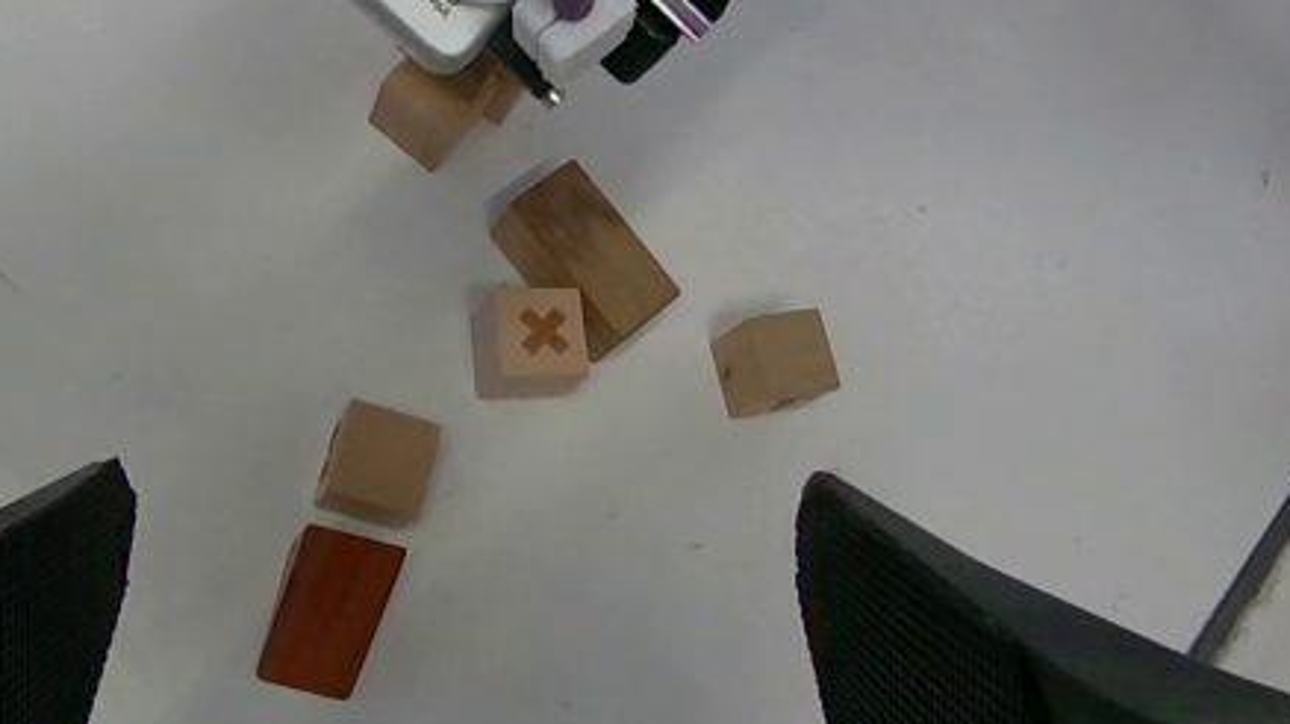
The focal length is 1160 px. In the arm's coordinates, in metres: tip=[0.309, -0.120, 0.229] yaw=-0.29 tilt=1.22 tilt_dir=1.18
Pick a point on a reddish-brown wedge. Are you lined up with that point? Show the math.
Reddish-brown wedge: at (334, 610)
Going straight down, the gripper lands at: (301, 626)
Offset right in the picture ≈ 0.009 m
Offset up in the picture ≈ 0.005 m
Picture right, in the arm's axes = (cos(yaw), sin(yaw)) = (cos(-0.29), sin(-0.29)) = (0.958, -0.286)
Picture up, in the arm's axes = (-sin(yaw), cos(yaw)) = (0.286, 0.958)
Move = offset right · picture right + offset up · picture up = 0.009 · (0.958, -0.286) + 0.005 · (0.286, 0.958) = (0.010, 0.002) m
Target = tip + move = (0.309, -0.120) + (0.010, 0.002) = (0.319, -0.118) m
Length of the move = √(0.010² + 0.002²) = 0.010 m
Lined up (within 0.02 m)? 0.010 < 0.02, so yes
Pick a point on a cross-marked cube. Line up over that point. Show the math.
Cross-marked cube: at (534, 336)
Going straight down, the gripper lands at: (301, 626)
Offset right in the picture ≈ 0.067 m
Offset up in the picture ≈ 0.092 m
Picture right, in the arm's axes = (cos(yaw), sin(yaw)) = (cos(-0.29), sin(-0.29)) = (0.958, -0.286)
Picture up, in the arm's axes = (-sin(yaw), cos(yaw)) = (0.286, 0.958)
Move = offset right · picture right + offset up · picture up = 0.067 · (0.958, -0.286) + 0.092 · (0.286, 0.958) = (0.090, 0.069) m
Target = tip + move = (0.309, -0.120) + (0.090, 0.069) = (0.399, -0.051) m
Length of the move = √(0.090² + 0.069²) = 0.113 m
Lined up already (within 0.02 m)? 0.113 ≥ 0.02, so no
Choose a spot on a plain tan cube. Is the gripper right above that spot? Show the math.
Plain tan cube: at (378, 460)
Going straight down, the gripper lands at: (301, 626)
Offset right in the picture ≈ 0.019 m
Offset up in the picture ≈ 0.048 m
Picture right, in the arm's axes = (cos(yaw), sin(yaw)) = (cos(-0.29), sin(-0.29)) = (0.958, -0.286)
Picture up, in the arm's axes = (-sin(yaw), cos(yaw)) = (0.286, 0.958)
Move = offset right · picture right + offset up · picture up = 0.019 · (0.958, -0.286) + 0.048 · (0.286, 0.958) = (0.032, 0.041) m
Target = tip + move = (0.309, -0.120) + (0.032, 0.041) = (0.341, -0.079) m
Length of the move = √(0.032² + 0.041²) = 0.052 m
Lined up (within 0.02 m)? 0.052 ≥ 0.02, so no
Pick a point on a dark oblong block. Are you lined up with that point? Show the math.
Dark oblong block: at (587, 254)
Going straight down, the gripper lands at: (301, 626)
Offset right in the picture ≈ 0.085 m
Offset up in the picture ≈ 0.124 m
Picture right, in the arm's axes = (cos(yaw), sin(yaw)) = (cos(-0.29), sin(-0.29)) = (0.958, -0.286)
Picture up, in the arm's axes = (-sin(yaw), cos(yaw)) = (0.286, 0.958)
Move = offset right · picture right + offset up · picture up = 0.085 · (0.958, -0.286) + 0.124 · (0.286, 0.958) = (0.117, 0.094) m
Target = tip + move = (0.309, -0.120) + (0.117, 0.094) = (0.426, -0.026) m
Length of the move = √(0.117² + 0.094²) = 0.150 m
Lined up (within 0.02 m)? 0.150 ≥ 0.02, so no
